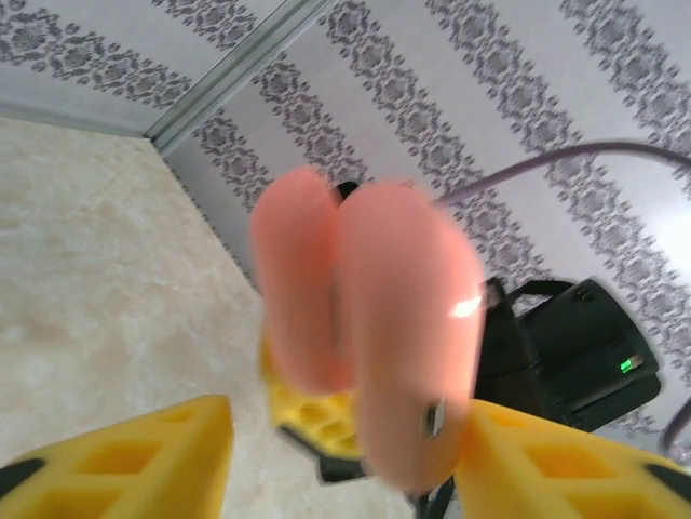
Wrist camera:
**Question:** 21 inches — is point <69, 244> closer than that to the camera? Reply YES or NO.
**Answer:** YES.

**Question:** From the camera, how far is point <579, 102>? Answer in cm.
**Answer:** 57.8

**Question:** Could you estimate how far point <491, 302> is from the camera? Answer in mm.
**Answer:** 176

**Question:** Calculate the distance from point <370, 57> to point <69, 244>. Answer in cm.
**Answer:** 47.4

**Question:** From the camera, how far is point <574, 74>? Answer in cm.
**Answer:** 57.4

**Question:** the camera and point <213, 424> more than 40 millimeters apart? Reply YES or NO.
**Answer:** YES.

